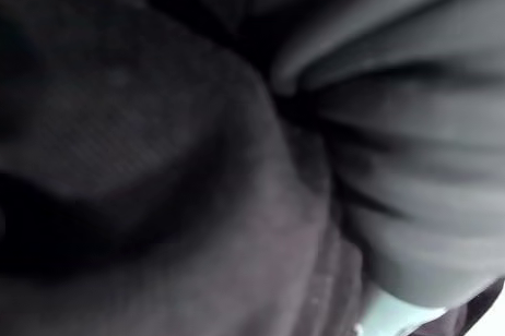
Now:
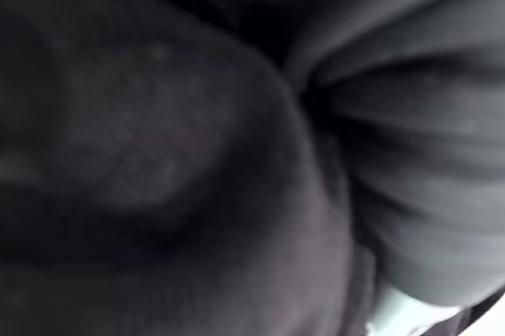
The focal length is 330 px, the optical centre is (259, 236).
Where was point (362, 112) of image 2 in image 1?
on the gripper
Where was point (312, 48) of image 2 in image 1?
on the gripper
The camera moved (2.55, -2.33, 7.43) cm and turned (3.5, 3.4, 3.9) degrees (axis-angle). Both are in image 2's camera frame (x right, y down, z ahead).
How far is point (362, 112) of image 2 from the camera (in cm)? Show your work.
In image 1: it moves with the camera, so can't triangulate
Estimated depth ~ 6.6 cm
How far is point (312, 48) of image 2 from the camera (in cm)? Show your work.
In image 1: it moves with the camera, so can't triangulate
Estimated depth ~ 6.4 cm
